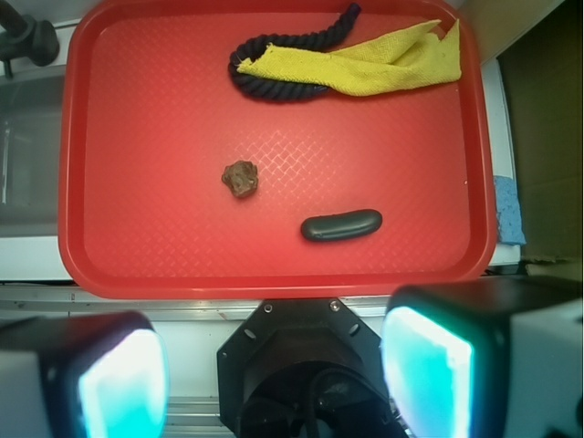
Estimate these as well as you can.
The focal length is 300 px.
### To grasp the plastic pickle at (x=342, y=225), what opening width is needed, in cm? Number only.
2.4

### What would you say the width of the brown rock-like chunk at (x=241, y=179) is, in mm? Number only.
31

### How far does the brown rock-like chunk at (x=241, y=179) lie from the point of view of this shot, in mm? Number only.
265

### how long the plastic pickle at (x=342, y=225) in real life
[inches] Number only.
2.9

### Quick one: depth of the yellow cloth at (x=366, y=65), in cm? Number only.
27.8

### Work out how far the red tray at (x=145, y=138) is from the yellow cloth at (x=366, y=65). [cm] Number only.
22.4

